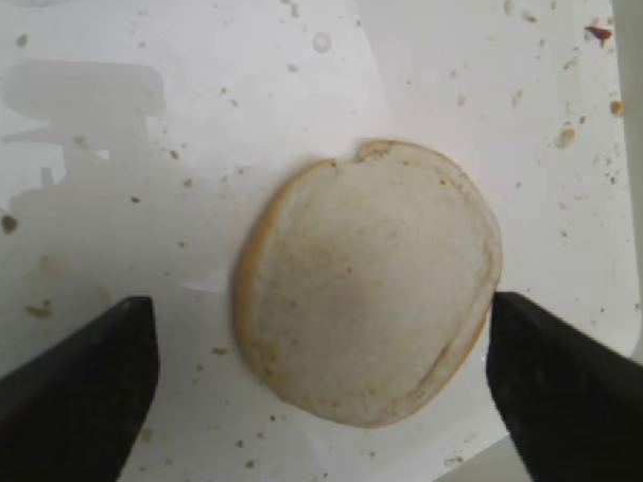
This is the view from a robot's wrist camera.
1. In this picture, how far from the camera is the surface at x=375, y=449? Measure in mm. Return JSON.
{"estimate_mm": 198}
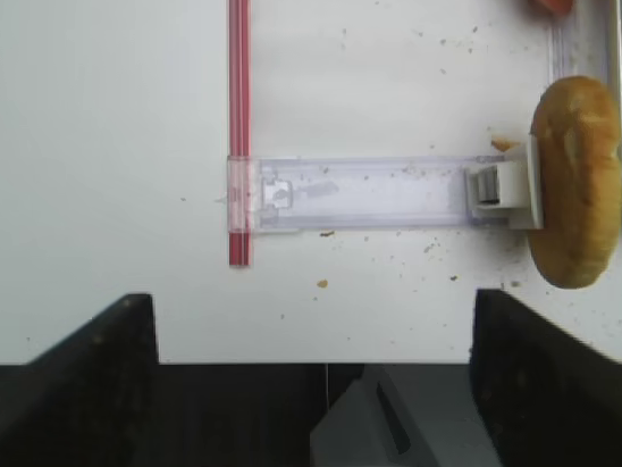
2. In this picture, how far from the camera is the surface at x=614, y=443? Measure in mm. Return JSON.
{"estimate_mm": 70}
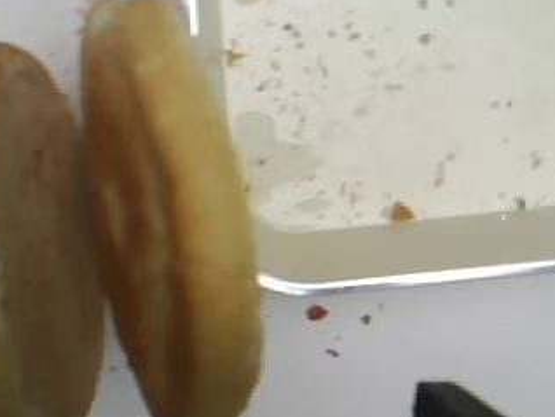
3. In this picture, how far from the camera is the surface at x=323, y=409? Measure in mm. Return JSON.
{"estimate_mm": 253}
